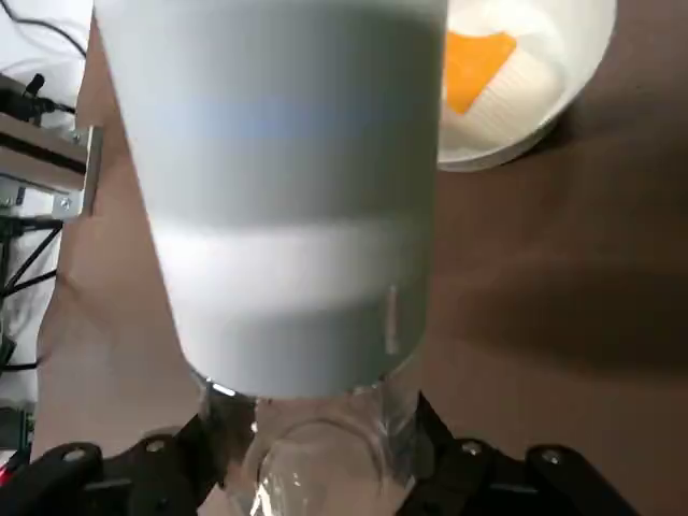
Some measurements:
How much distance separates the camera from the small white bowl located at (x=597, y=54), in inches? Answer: 6.5 in
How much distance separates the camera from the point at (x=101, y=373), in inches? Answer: 12.6 in
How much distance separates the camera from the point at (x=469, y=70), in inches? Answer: 8.2 in
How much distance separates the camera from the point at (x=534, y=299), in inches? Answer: 7.9 in
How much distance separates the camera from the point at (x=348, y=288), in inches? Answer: 3.1 in
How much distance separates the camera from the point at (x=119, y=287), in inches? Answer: 12.8 in
